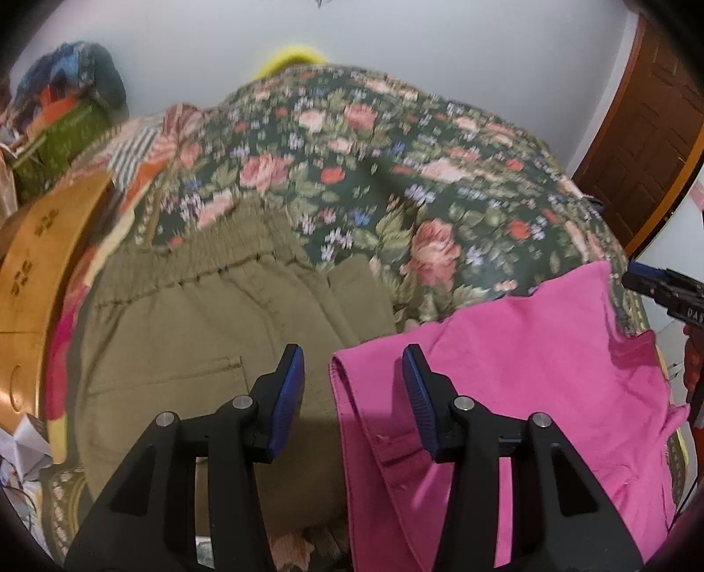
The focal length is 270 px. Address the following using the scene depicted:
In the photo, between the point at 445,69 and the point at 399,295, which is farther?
the point at 445,69

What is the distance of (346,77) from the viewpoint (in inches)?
15.00

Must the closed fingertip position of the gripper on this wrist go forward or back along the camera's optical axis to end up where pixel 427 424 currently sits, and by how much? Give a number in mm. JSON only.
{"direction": "back", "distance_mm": 54}

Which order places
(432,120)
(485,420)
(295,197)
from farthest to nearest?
(432,120)
(295,197)
(485,420)

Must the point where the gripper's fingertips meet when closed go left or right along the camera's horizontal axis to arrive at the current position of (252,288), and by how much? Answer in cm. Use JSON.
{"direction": "left", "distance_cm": 6.0}

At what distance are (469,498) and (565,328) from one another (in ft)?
0.576

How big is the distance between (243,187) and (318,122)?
159 millimetres

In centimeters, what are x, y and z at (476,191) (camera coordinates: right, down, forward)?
(11.8, -8.9, 23.1)

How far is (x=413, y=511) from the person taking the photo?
0.086m

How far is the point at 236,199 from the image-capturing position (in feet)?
0.843

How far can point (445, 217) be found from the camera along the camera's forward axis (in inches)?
7.69

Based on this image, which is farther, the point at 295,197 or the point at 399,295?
the point at 295,197

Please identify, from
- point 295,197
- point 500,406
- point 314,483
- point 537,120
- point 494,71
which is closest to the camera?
point 314,483

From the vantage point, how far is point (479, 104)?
1168 millimetres

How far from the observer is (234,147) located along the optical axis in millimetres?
298

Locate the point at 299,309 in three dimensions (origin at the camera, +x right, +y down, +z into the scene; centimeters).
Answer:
(-3.1, 1.5, 15.4)

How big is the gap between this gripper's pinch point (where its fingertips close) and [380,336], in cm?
3.7

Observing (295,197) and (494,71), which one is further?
(494,71)

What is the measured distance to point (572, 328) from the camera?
156mm

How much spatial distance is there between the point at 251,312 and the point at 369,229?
129mm

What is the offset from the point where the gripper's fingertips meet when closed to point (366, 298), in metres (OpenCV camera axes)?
(0.009, -0.025, 0.050)

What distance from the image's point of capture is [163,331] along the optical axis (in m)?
0.127

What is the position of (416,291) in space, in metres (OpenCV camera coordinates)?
(0.042, 0.005, 0.178)

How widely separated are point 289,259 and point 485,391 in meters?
0.147

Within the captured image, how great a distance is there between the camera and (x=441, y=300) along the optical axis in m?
0.173

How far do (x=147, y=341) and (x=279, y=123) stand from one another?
32.8 centimetres

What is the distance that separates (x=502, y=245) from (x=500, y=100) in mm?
1585
